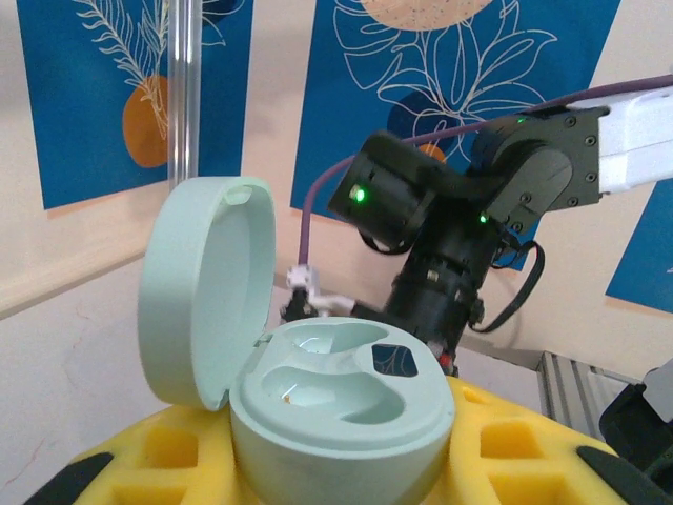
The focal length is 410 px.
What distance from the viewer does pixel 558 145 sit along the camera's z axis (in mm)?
245

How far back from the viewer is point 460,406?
2.91 inches

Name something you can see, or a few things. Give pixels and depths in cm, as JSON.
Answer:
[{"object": "open mint charging case", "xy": [337, 404], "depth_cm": 7.1}]

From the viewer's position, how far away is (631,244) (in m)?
0.598

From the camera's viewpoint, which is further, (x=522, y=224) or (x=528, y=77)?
(x=528, y=77)

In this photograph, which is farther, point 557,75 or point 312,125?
point 312,125

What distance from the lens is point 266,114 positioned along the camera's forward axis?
0.738m

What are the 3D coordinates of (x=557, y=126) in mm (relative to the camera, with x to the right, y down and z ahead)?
(129, -73, 241)

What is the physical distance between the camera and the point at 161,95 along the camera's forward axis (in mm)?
740

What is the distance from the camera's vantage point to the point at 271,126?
2.438 ft

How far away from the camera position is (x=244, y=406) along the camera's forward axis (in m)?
0.066

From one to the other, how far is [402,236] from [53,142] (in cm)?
54.9

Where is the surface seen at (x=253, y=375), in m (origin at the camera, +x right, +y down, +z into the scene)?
(-0.015, 0.022, 0.073)

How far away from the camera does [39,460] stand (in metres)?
0.379

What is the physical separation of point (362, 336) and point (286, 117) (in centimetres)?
68.4

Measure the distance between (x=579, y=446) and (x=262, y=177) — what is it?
2.490 feet

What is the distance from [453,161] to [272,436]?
0.645 m

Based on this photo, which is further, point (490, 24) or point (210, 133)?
point (210, 133)
